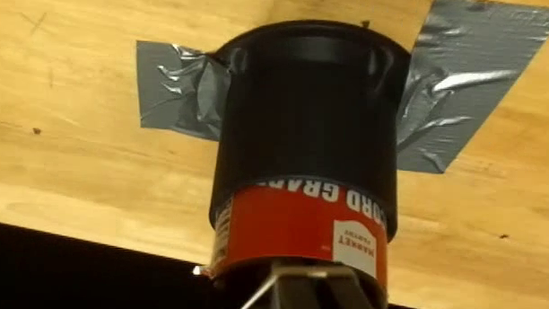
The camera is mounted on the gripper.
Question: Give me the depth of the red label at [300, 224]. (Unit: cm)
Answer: 24.8 centimeters

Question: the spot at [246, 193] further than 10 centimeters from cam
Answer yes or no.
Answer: Yes

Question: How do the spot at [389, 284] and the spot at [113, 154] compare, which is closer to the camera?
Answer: The spot at [113, 154]

